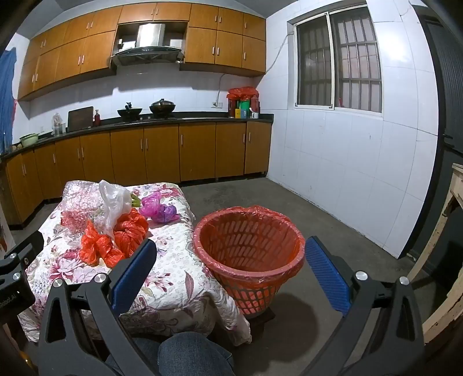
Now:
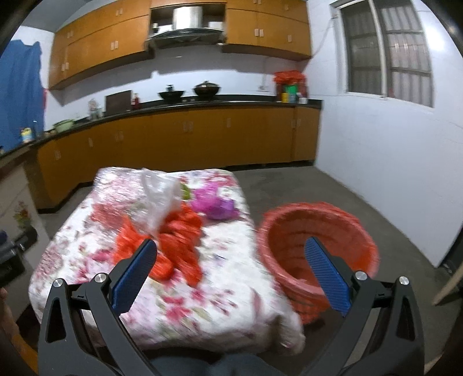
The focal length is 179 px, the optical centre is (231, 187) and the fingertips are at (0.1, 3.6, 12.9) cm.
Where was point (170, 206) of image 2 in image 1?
[121, 209]
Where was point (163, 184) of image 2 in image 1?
[116, 192]
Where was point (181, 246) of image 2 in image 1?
[130, 240]
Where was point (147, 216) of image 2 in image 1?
[105, 218]
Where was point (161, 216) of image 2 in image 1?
[115, 217]
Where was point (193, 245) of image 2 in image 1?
[140, 239]
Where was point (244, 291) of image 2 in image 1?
[179, 274]
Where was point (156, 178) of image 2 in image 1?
[111, 188]
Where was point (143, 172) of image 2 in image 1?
[102, 184]
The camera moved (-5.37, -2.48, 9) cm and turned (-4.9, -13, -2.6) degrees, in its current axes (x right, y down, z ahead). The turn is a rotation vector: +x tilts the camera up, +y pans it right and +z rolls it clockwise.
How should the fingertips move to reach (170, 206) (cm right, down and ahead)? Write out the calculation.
In image 1: (121, 209)
Lens distortion: too large to triangulate
Depth ≈ 29.4 cm
Right of the camera ≈ -10.5 cm
Down from the camera ≈ 3.3 cm
Offset = (right, down, depth) − fingertips = (-10.5, 3.3, 29.4) − (0.1, 3.6, 12.9) = (-10.6, -0.3, 16.5) cm
Between the fingers? no
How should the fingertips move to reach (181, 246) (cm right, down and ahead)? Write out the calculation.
In image 1: (130, 240)
Lens distortion: too large to triangulate
Depth ≈ 27.6 cm
Right of the camera ≈ -8.2 cm
Down from the camera ≈ 9.7 cm
Offset = (right, down, depth) − fingertips = (-8.2, 9.7, 27.6) − (0.1, 3.6, 12.9) = (-8.3, 6.1, 14.7) cm
Between the fingers? no
